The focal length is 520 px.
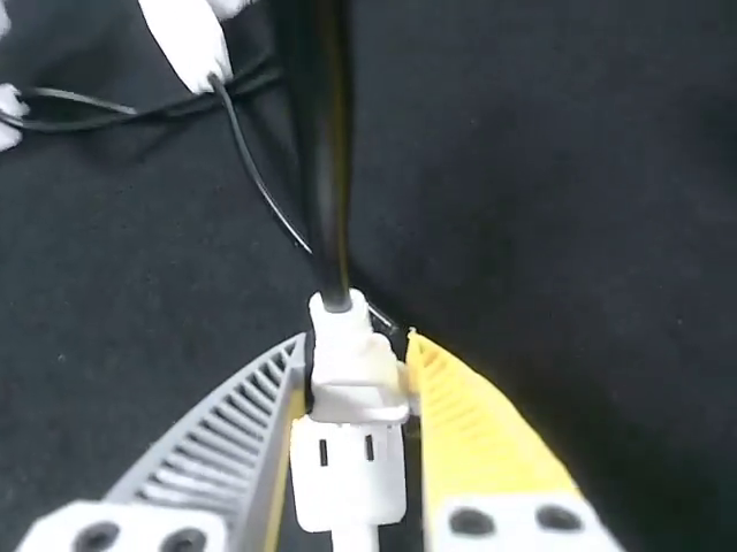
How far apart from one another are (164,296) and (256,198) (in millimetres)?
49

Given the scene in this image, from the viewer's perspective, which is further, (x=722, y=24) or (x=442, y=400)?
(x=722, y=24)

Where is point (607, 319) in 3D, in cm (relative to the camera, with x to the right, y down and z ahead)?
(8.0, 1.6, 16.7)

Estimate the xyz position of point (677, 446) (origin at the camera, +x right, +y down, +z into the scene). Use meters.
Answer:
(0.091, 0.050, 0.148)

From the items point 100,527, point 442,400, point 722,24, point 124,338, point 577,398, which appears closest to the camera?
point 100,527

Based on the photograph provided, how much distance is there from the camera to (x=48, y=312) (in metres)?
0.185

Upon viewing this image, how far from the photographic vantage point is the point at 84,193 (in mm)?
206

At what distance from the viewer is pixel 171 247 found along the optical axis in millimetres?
192

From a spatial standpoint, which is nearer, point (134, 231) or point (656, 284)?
point (656, 284)

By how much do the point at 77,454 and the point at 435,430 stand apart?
125 mm

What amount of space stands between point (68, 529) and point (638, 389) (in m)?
0.149

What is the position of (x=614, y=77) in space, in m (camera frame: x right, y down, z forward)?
(0.101, -0.075, 0.205)

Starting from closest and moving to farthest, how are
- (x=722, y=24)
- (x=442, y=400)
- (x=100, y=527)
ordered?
1. (x=100, y=527)
2. (x=442, y=400)
3. (x=722, y=24)

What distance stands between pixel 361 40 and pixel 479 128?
2.67 inches

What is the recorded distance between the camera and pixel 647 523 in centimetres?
14.1

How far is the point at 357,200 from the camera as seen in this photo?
0.192 metres

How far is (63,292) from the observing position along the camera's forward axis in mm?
188

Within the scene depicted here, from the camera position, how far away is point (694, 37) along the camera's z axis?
0.210 m

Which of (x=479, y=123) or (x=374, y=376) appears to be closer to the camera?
(x=374, y=376)

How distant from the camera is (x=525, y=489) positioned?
0.079 m

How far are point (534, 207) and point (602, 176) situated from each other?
1.08 inches

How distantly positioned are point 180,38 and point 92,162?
0.199 feet

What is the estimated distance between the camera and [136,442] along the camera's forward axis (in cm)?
16.4
